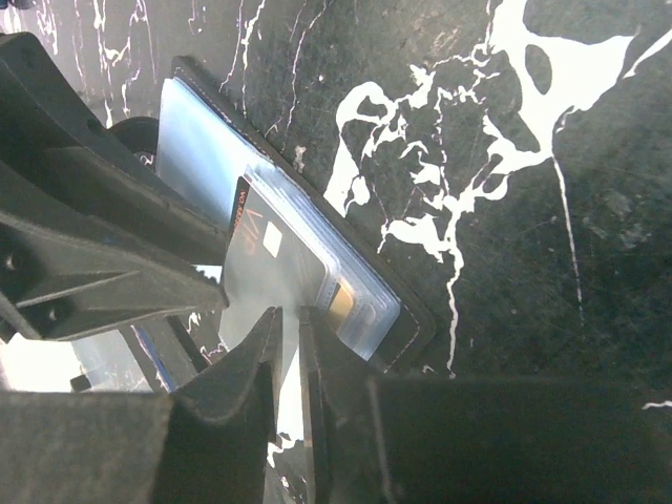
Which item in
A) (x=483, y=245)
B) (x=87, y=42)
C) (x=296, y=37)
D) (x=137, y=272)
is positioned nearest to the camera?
(x=483, y=245)

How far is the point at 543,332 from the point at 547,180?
0.117ft

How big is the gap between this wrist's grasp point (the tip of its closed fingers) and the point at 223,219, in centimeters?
6.2

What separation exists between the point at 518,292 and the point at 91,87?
303mm

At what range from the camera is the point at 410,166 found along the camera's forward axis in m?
0.123

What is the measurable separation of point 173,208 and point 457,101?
0.120 meters

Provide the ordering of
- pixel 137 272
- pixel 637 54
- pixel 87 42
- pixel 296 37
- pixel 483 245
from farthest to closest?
pixel 87 42 > pixel 137 272 > pixel 296 37 > pixel 483 245 > pixel 637 54

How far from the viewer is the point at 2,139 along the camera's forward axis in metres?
0.161

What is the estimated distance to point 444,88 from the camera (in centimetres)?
11.0

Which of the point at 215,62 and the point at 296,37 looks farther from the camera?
the point at 215,62

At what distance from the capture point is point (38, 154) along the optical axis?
17.2 cm

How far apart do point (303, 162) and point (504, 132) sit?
0.071 meters

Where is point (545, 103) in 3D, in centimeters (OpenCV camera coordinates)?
(4.2, -3.0, 9.5)

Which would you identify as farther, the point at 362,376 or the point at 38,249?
the point at 38,249

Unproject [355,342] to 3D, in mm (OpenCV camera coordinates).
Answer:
(6, 29, 146)

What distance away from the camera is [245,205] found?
169 mm

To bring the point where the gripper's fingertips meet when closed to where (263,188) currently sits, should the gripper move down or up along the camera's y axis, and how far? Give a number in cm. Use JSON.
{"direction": "up", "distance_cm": 4.3}

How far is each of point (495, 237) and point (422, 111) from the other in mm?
36

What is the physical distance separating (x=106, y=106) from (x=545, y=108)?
27.7 cm

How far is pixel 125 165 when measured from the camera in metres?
0.178

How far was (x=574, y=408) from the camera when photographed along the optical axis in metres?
0.034

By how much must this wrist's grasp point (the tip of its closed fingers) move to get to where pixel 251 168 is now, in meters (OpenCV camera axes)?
(-0.016, -0.051, 0.015)

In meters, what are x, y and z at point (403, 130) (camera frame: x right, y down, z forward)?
(0.017, -0.032, 0.122)

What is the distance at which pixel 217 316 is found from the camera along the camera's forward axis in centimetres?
24.8

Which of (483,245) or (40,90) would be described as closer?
(483,245)

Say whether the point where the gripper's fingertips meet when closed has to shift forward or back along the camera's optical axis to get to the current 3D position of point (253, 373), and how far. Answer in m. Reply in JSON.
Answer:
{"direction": "back", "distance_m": 0.062}

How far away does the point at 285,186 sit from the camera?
0.155 m
